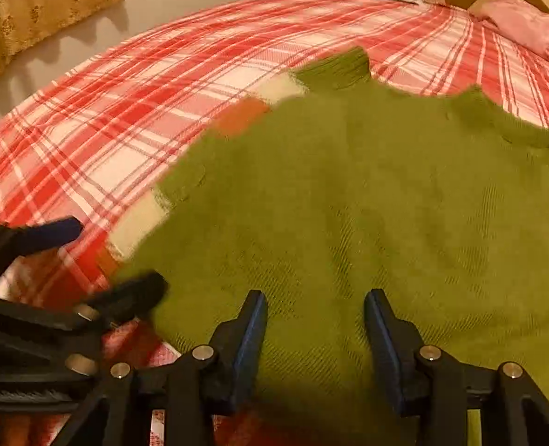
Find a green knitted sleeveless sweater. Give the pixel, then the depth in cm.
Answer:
(403, 207), 13.5 cm

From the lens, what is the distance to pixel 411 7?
73.0cm

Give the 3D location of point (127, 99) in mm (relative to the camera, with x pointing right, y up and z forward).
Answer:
(-185, 148, 295)

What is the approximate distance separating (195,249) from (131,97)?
0.27m

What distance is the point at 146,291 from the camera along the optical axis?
0.12 meters

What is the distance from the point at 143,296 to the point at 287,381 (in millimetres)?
72

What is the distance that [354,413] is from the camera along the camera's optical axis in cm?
8.9

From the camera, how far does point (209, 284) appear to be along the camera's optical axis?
0.13 meters

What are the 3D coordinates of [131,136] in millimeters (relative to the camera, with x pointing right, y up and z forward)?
(-138, 81, 239)

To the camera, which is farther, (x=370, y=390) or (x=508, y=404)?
(x=370, y=390)

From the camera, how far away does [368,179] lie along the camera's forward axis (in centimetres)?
14.4

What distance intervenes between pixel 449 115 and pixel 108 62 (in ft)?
1.96

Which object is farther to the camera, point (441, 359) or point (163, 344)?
point (163, 344)

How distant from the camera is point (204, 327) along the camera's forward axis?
11.7cm

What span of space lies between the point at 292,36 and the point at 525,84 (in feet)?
1.42

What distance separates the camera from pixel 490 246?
0.12m

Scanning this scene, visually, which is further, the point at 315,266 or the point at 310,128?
the point at 310,128

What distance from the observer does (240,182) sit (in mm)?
151
